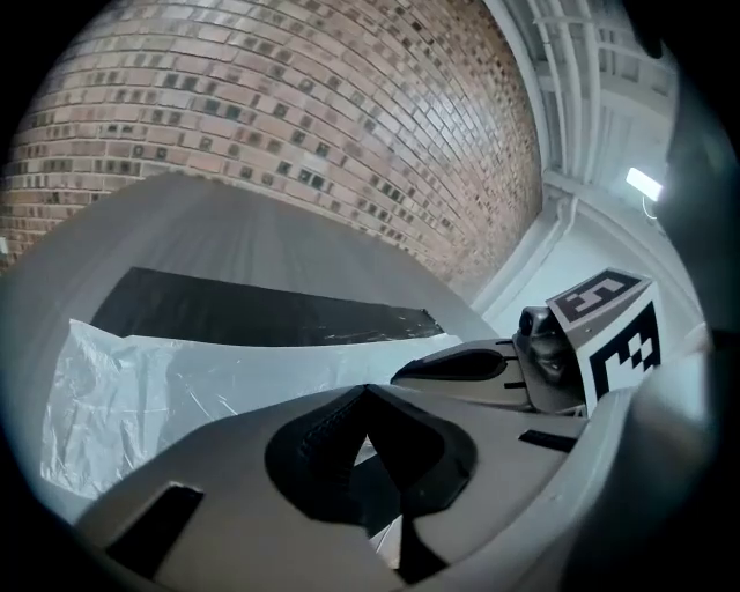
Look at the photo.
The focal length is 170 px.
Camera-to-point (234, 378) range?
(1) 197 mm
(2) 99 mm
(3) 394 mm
(2) 99 mm
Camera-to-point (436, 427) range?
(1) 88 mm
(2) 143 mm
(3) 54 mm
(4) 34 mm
(3) 54 mm
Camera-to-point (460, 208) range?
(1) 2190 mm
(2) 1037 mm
(2) 1037 mm
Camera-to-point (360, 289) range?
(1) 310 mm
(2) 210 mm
(1) 310 mm
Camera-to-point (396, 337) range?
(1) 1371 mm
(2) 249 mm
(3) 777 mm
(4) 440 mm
(2) 249 mm
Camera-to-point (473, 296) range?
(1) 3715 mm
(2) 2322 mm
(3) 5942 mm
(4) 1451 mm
(2) 2322 mm
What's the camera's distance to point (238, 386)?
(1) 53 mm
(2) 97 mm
(2) 97 mm
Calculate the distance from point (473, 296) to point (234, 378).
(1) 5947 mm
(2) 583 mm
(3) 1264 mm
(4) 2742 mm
(4) 2742 mm
